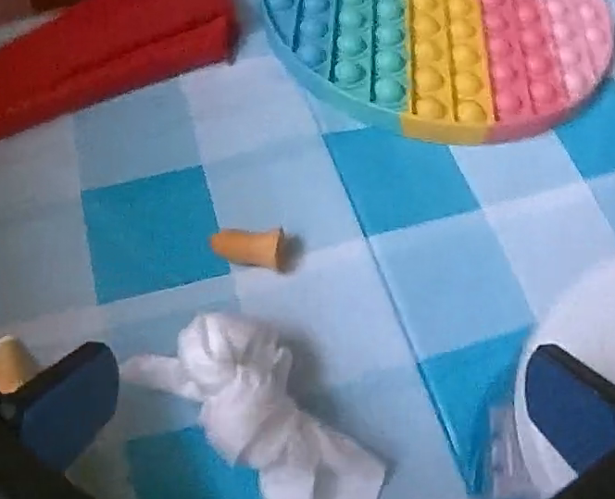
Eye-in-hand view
- What is the distance between the camera and the surface at (609, 183)? No need to be exact.
- The depth is 30 cm.
- What is the distance between the camera and the crumpled white tissue at (264, 415)? No need to be exact.
- The depth is 21 cm.
- What is the distance between the camera and the surface at (76, 368)? No need to be exact.
- The depth is 12 cm.
- What is the distance between the camera and the surface at (208, 189)? No need to be exact.
- The depth is 29 cm.
- What is the distance between the camera and the surface at (487, 282)? No need to be exact.
- The depth is 27 cm.
